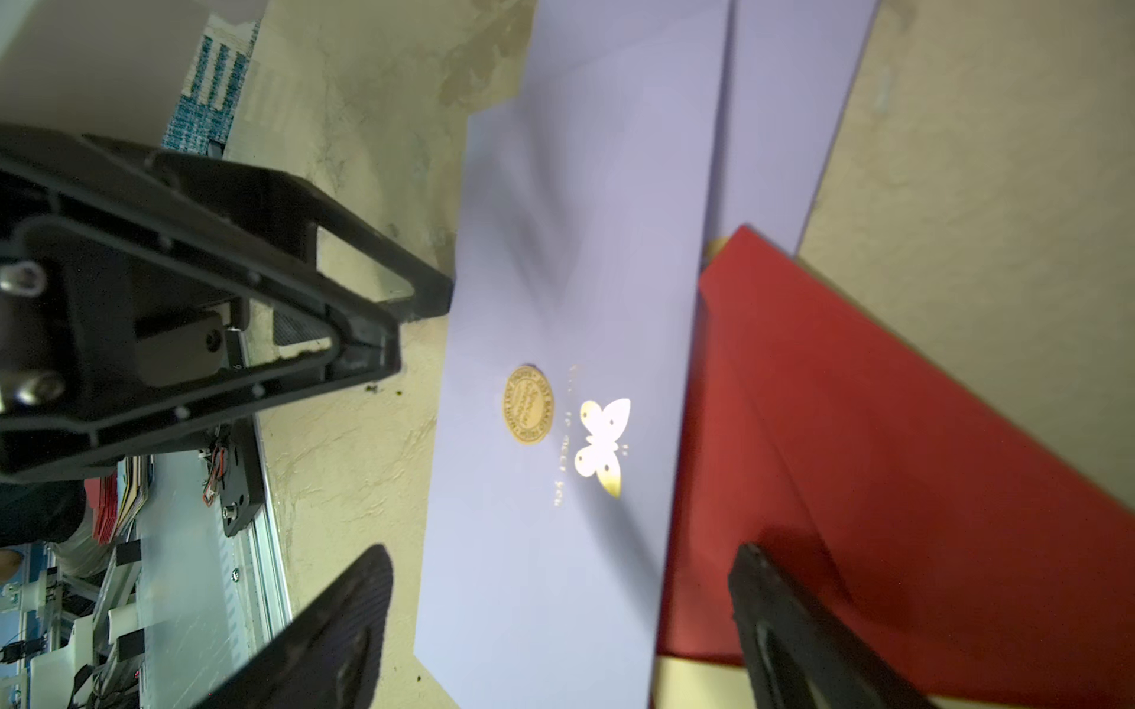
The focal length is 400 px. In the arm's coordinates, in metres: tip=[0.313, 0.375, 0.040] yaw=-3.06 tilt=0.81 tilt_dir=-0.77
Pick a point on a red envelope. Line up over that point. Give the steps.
Red envelope: at (952, 540)
Spot straight below the gripper: (618, 543)
Error right in the picture ≈ 0.073 m
Error up in the picture ≈ 0.016 m
Picture right, in the arm's axes = (cos(yaw), sin(yaw)) = (cos(-3.06), sin(-3.06)) = (-0.997, -0.082)
Picture up, in the arm's axes = (-sin(yaw), cos(yaw)) = (0.082, -0.997)
Move = error right * picture right + error up * picture up = 0.073 * (-0.997, -0.082) + 0.016 * (0.082, -0.997) = (-0.071, -0.022) m
New position = tip + move = (0.313, 0.375) + (-0.071, -0.022) = (0.242, 0.353) m
Length of the move = sqrt((-0.071)^2 + (-0.022)^2) = 0.074 m
Lined up before the move (within 0.02 m)? 0.074 >= 0.02, so no
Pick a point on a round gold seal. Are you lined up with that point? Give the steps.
Round gold seal: at (529, 405)
Spot straight below the gripper: (618, 543)
Error right in the picture ≈ -0.035 m
Error up in the picture ≈ 0.038 m
Picture right, in the arm's axes = (cos(yaw), sin(yaw)) = (cos(-3.06), sin(-3.06)) = (-0.997, -0.082)
Picture up, in the arm's axes = (-sin(yaw), cos(yaw)) = (0.082, -0.997)
Move = error right * picture right + error up * picture up = -0.035 * (-0.997, -0.082) + 0.038 * (0.082, -0.997) = (0.038, -0.035) m
New position = tip + move = (0.313, 0.375) + (0.038, -0.035) = (0.351, 0.340) m
Length of the move = sqrt(0.038^2 + (-0.035)^2) = 0.052 m
Lined up (within 0.02 m)? 0.052 >= 0.02, so no
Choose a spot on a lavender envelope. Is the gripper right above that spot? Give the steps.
Lavender envelope: at (585, 188)
Spot straight below the gripper: (618, 543)
Error right in the picture ≈ -0.009 m
Error up in the picture ≈ 0.105 m
Picture right, in the arm's axes = (cos(yaw), sin(yaw)) = (cos(-3.06), sin(-3.06)) = (-0.997, -0.082)
Picture up, in the arm's axes = (-sin(yaw), cos(yaw)) = (0.082, -0.997)
Move = error right * picture right + error up * picture up = -0.009 * (-0.997, -0.082) + 0.105 * (0.082, -0.997) = (0.018, -0.104) m
New position = tip + move = (0.313, 0.375) + (0.018, -0.104) = (0.331, 0.271) m
Length of the move = sqrt(0.018^2 + (-0.104)^2) = 0.106 m
Lined up (within 0.02 m)? 0.106 >= 0.02, so no
